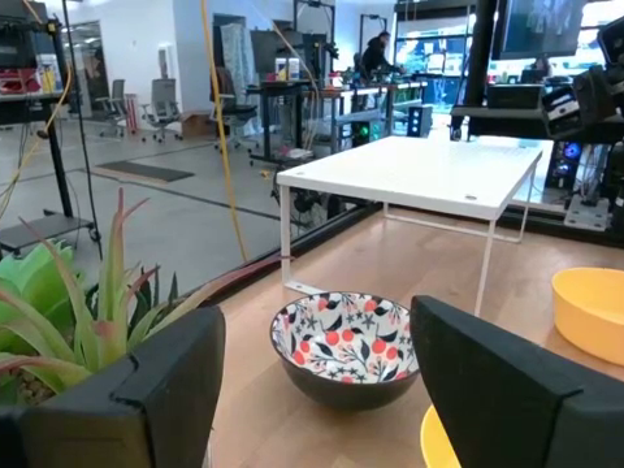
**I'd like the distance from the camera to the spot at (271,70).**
12.8 feet

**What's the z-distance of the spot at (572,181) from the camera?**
2.7 feet

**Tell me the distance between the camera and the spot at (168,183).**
13.1 feet

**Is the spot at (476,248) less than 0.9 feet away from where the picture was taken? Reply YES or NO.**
NO

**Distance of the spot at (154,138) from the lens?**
16.3 feet

